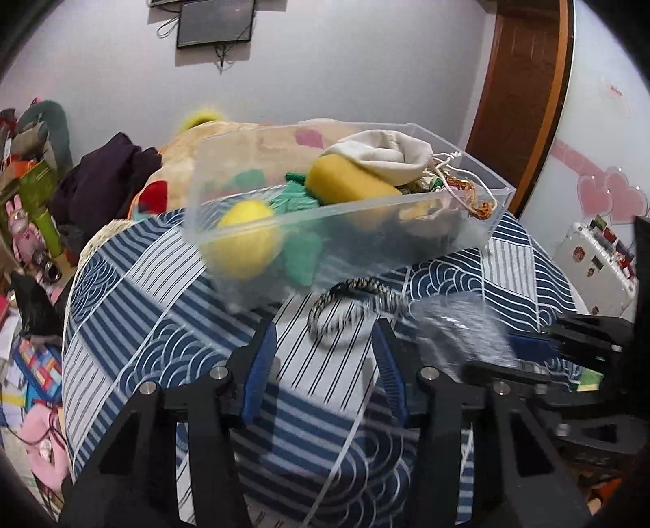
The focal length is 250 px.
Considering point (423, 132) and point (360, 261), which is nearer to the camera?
point (360, 261)

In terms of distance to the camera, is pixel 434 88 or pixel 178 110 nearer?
pixel 178 110

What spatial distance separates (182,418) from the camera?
0.059 m

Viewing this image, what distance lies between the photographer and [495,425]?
0.048 metres

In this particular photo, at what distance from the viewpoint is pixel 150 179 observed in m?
0.471

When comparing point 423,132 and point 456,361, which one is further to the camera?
point 423,132

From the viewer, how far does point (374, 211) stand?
0.134m

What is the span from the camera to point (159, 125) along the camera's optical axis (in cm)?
101.4

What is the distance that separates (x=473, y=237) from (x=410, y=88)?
70.70 inches

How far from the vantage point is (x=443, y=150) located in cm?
23.8

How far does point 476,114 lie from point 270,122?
178.0 cm

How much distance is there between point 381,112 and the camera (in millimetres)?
1498

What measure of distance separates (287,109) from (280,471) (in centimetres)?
157.8

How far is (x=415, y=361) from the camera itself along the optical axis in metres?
0.084

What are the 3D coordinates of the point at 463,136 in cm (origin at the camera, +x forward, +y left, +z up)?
(186.4, -129.7, 118.3)

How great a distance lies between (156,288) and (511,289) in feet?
1.035

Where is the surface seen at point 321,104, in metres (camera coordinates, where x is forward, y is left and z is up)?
(1.332, 0.026, 0.981)
